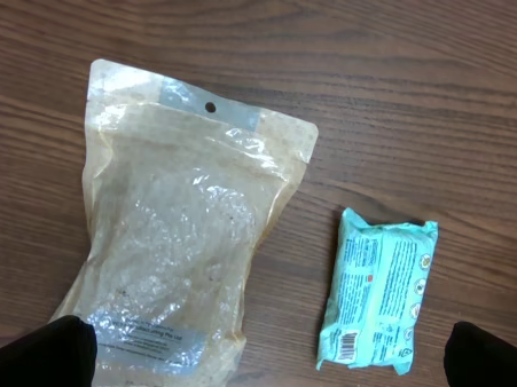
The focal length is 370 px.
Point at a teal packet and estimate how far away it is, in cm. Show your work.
Location: (385, 251)
Endpoints: (364, 367), (389, 225)
Span in the image = sqrt((389 - 364)^2 + (367 - 225)^2) = 144 px
Physical span: about 11.6 cm
Distance from the camera = focal length * physical span / span in the image = 370 * 11.6 / 144 = 29.8 cm
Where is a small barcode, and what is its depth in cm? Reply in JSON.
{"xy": [347, 350], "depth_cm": 28.9}
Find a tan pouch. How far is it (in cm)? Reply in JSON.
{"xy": [200, 156], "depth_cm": 25.1}
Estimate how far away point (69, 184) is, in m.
0.268
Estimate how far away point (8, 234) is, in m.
0.265
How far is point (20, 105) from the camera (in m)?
0.260
